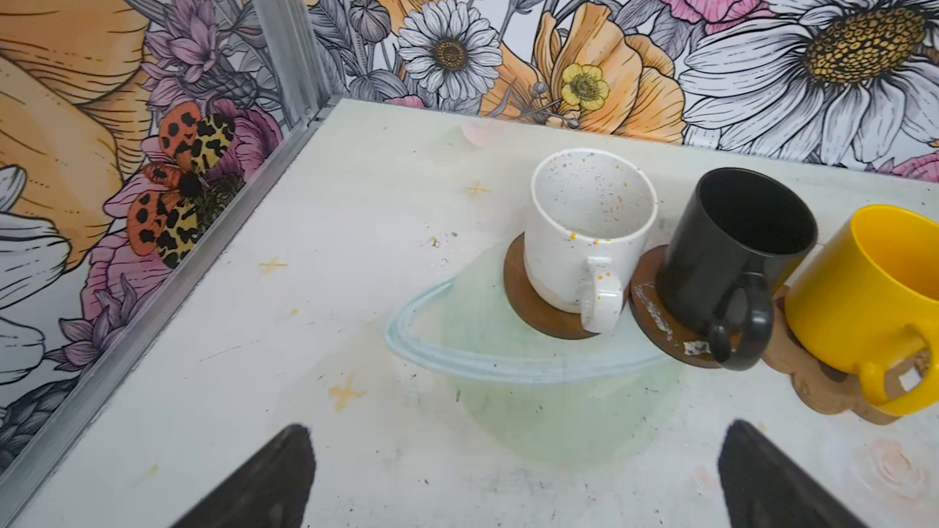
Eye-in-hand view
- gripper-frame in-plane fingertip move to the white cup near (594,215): Right by 6.8 centimetres / down by 7.6 centimetres
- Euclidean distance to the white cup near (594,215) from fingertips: 27.6 centimetres
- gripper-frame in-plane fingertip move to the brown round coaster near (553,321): Right by 3.0 centimetres / down by 13.3 centimetres
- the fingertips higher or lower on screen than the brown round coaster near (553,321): Lower
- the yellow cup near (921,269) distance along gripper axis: 19.3 centimetres
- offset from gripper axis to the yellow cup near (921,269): Right by 30.0 centimetres / down by 8.6 centimetres
